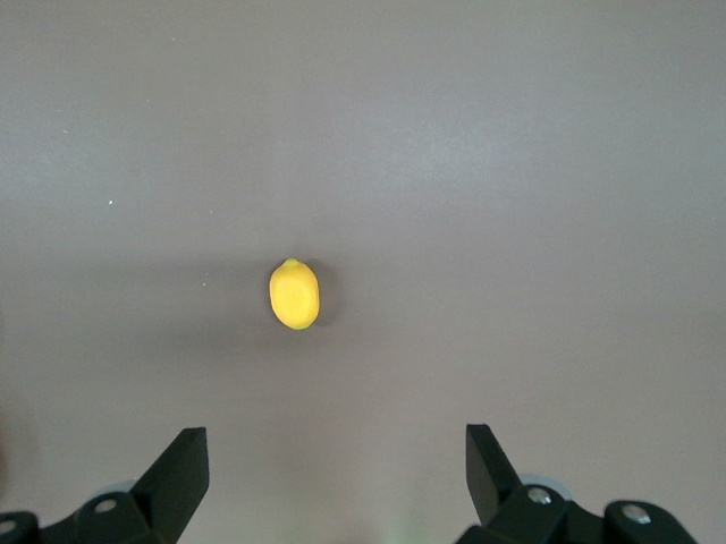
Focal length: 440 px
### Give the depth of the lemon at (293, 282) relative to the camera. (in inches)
About 21.0 inches

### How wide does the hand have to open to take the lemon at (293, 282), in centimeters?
About 5.9 centimeters

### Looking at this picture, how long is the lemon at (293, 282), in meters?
About 0.087 meters

